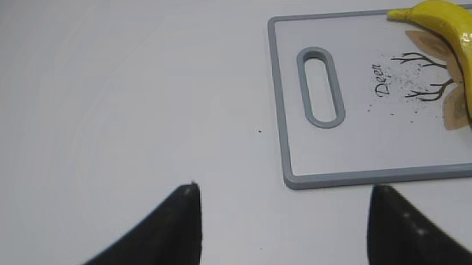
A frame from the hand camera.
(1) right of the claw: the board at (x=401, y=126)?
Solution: yes
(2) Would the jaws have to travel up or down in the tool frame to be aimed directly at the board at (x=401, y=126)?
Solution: down
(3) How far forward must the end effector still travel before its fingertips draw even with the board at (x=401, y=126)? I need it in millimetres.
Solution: 271 mm
